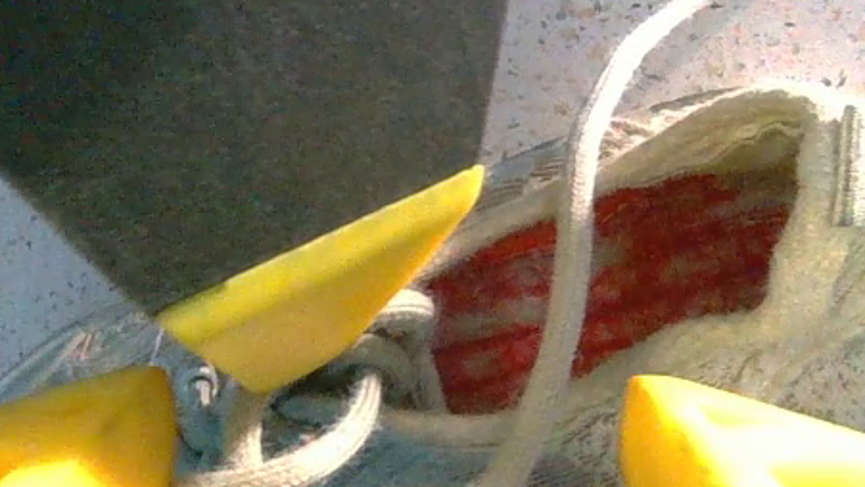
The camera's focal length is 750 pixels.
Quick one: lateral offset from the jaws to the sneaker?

2.0 in to the right

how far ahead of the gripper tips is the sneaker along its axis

~0.4 in

